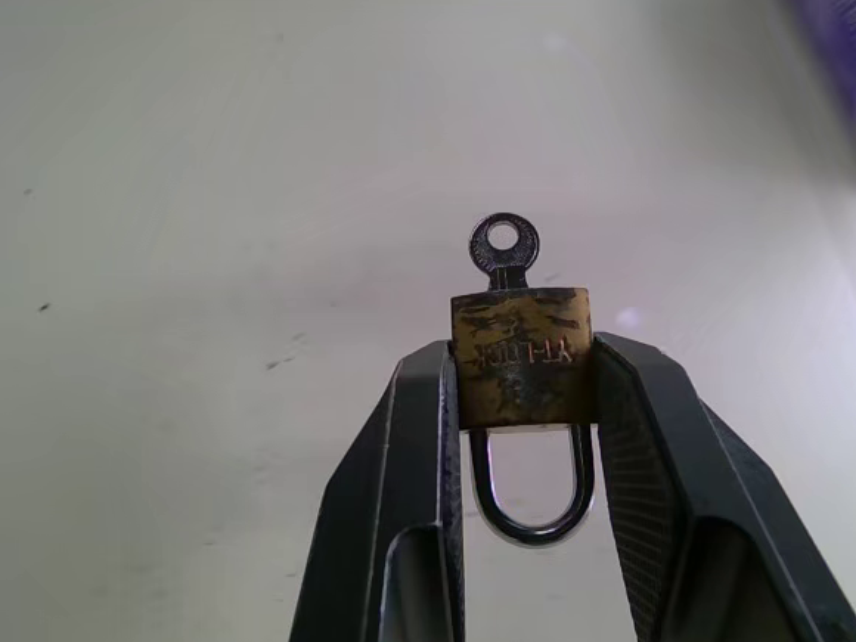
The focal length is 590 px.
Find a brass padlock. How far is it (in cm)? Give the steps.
Location: (523, 338)
Opposite edges: (513, 216), (537, 545)
Span in pixels = sqrt((537 - 513)**2 + (545 - 216)**2) = 330 px
Real span ~ 5.8 cm
Depth = focal length * real span / span in pixels = 590 * 5.8 / 330 = 10.4 cm
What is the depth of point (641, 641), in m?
0.073
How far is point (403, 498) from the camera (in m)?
0.064
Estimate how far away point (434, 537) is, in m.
0.062
